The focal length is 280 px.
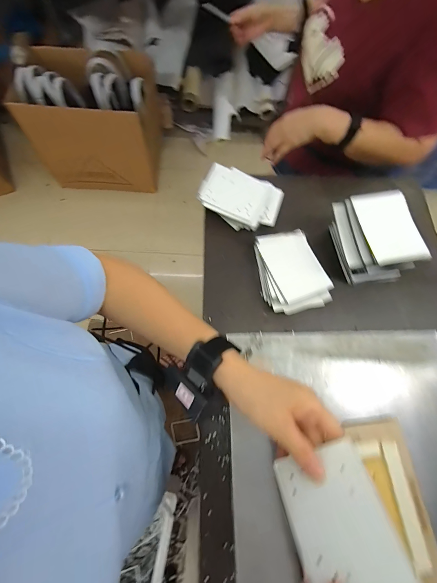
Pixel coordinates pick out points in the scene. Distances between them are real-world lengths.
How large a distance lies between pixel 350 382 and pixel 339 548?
0.212 meters

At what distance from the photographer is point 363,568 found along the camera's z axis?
24.4 cm

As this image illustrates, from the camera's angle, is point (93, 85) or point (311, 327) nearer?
point (311, 327)

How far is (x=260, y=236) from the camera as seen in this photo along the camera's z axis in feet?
1.607

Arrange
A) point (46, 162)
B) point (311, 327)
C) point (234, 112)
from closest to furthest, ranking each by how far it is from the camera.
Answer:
1. point (311, 327)
2. point (46, 162)
3. point (234, 112)

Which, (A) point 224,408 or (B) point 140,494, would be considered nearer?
(B) point 140,494

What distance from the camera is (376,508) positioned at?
26.0 cm

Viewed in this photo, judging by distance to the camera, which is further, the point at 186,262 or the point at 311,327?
the point at 186,262

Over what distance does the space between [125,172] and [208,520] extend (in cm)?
150.3

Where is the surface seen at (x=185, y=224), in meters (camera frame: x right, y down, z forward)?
(-0.214, -0.423, 1.708)

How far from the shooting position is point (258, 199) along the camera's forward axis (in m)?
0.498

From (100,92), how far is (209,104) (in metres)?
0.631

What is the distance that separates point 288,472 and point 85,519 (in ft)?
0.627

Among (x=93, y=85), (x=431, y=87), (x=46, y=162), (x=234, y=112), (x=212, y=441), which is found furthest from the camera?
(x=234, y=112)

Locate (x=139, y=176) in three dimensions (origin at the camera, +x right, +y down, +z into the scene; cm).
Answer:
(-43.9, -63.9, 148.6)

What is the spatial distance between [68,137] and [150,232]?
0.671m

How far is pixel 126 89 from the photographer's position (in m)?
1.214

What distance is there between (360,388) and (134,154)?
138.1cm

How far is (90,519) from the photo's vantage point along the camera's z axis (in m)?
0.230

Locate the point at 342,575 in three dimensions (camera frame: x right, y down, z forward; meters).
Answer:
(0.098, 0.227, 0.247)

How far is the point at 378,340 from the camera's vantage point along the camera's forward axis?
1.458ft

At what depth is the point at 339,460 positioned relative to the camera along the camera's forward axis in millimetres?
285

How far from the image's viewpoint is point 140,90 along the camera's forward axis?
1.157 metres
